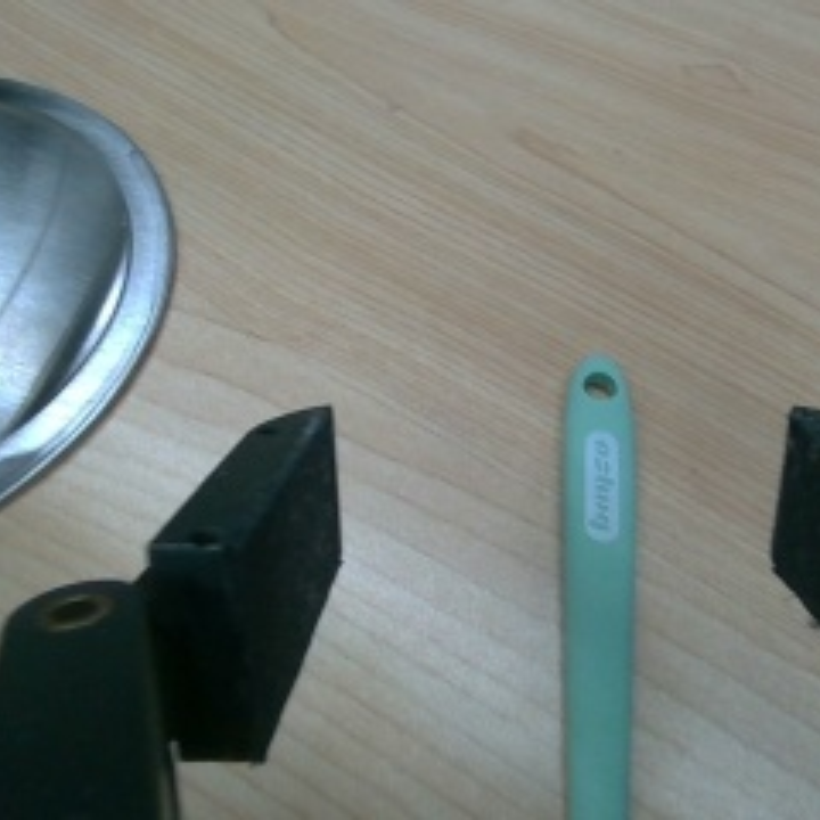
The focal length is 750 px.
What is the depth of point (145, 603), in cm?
6.4
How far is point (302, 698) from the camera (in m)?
0.138
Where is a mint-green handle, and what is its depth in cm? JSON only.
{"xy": [596, 415], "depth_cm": 16.0}
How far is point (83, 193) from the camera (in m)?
0.189
